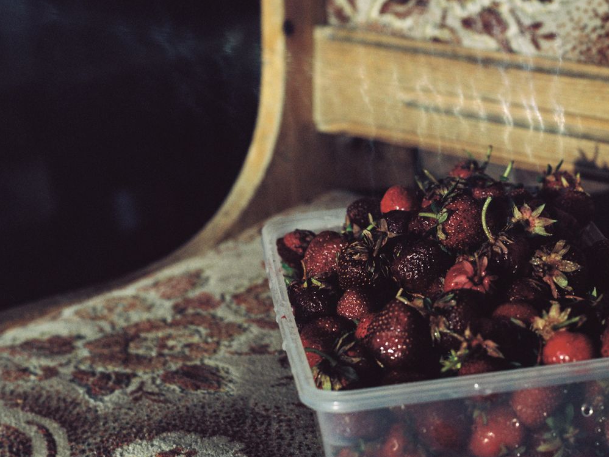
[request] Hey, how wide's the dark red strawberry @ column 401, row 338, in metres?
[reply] Somewhere near 0.025 metres.
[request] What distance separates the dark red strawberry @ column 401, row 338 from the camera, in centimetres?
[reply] 56.9 centimetres, roughly.
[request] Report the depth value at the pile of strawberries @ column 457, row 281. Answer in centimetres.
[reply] It's roughly 58.6 centimetres from the lens.
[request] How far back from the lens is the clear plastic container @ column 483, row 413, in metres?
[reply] I'd estimate 0.558 metres.
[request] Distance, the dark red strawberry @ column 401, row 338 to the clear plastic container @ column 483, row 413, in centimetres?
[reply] roughly 4.5 centimetres
